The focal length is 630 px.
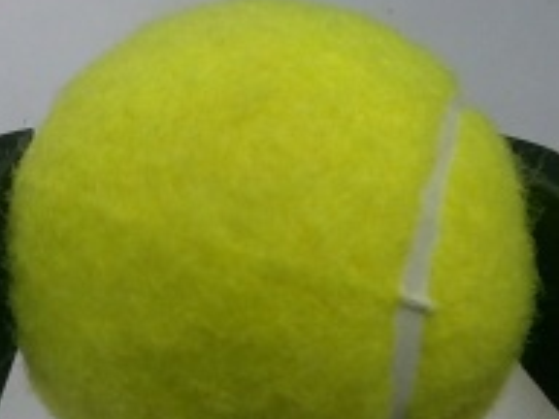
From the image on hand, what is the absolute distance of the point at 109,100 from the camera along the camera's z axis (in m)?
0.055

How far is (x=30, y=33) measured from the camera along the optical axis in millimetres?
284

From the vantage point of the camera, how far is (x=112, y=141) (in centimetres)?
5.3

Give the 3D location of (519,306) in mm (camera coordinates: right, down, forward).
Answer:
(23, 9, 63)

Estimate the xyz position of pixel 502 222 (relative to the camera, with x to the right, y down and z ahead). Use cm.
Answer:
(2.0, 0.1, 6.0)

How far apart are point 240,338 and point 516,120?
29.9cm

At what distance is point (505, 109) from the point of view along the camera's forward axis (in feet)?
1.063

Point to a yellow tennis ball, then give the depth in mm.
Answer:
(269, 260), 48 mm

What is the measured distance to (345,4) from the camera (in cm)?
34.4

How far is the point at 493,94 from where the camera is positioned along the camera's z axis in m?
0.328

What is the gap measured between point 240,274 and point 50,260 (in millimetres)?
20

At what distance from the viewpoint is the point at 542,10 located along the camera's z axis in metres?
0.379

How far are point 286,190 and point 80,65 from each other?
0.255m

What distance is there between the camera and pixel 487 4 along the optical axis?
37.2 centimetres

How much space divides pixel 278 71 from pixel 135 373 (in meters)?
0.028
